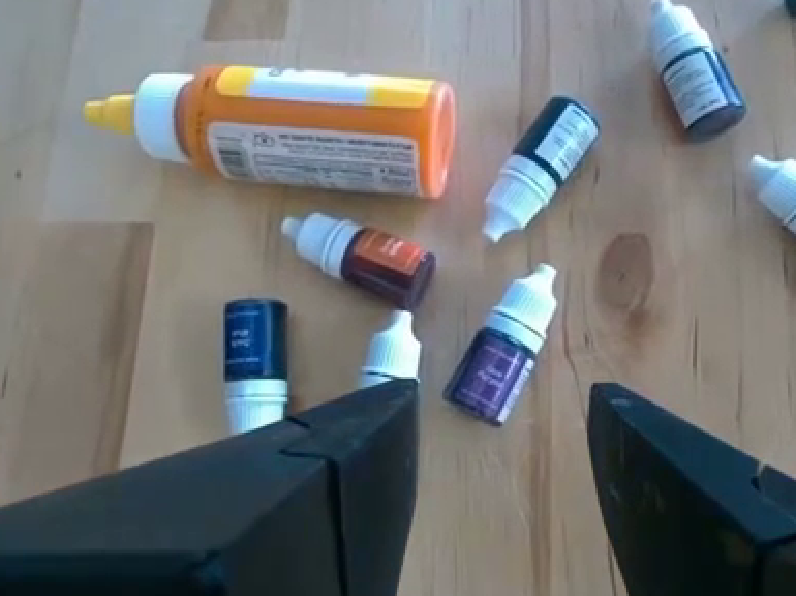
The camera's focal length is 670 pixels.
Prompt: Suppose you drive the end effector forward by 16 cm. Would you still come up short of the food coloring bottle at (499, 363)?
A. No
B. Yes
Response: A.

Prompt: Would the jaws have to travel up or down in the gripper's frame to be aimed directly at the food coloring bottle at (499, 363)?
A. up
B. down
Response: B.

